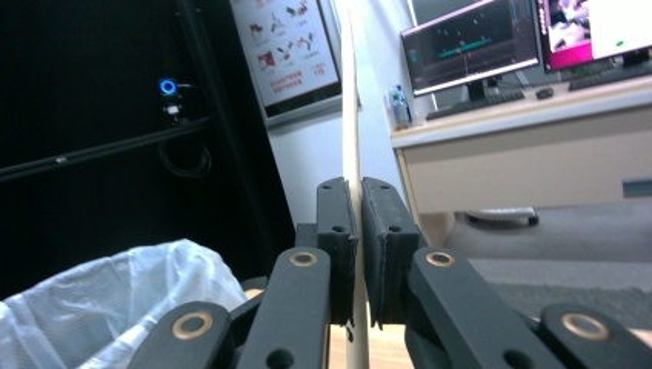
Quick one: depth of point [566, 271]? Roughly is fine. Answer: That's 142 centimetres.
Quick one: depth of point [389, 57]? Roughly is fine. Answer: That's 164 centimetres.
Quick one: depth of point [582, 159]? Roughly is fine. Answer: That's 121 centimetres.
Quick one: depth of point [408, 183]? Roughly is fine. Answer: That's 162 centimetres.
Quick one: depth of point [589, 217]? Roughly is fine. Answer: That's 176 centimetres.
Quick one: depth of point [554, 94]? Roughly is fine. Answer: That's 131 centimetres.
